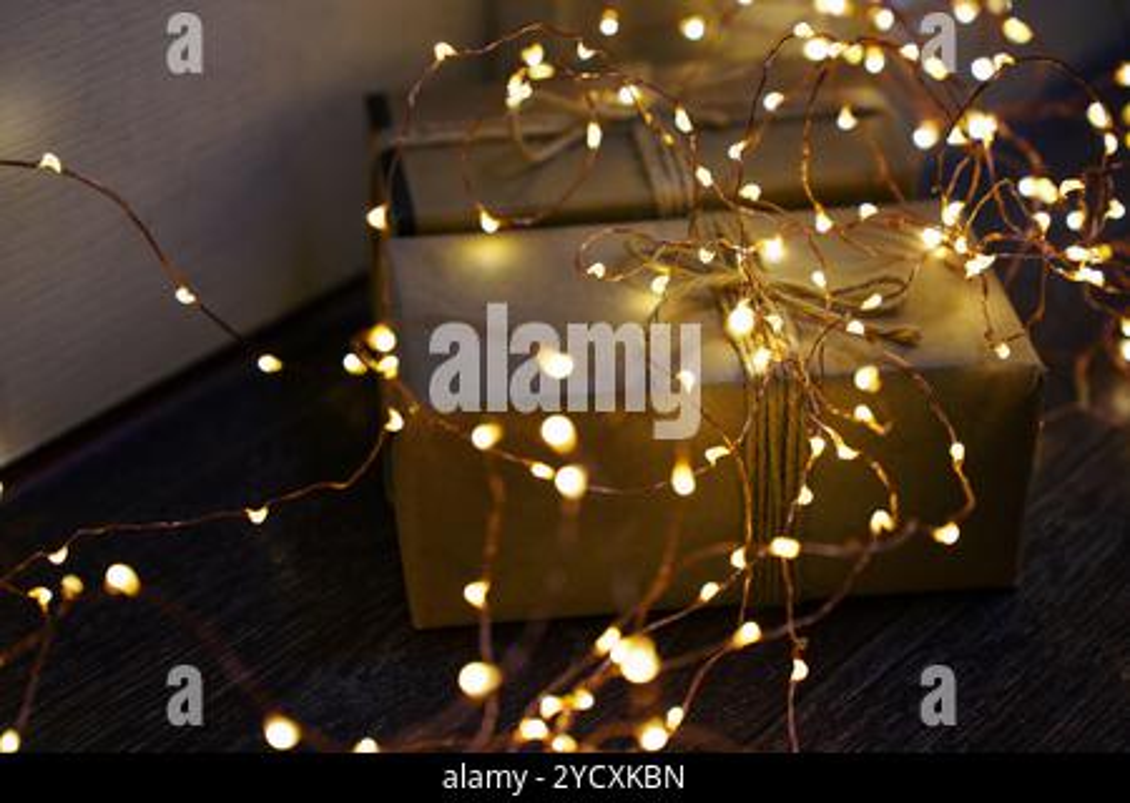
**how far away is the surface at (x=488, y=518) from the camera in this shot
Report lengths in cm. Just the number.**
95.5

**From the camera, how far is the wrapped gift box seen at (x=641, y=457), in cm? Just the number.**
94.6

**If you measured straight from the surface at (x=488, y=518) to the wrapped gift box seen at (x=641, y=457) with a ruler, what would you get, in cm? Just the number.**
6.2

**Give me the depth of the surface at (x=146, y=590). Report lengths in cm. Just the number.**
100.7

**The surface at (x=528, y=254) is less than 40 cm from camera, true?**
no

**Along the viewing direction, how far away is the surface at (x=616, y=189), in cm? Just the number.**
106.2

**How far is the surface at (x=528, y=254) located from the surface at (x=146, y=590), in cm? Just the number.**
20.0

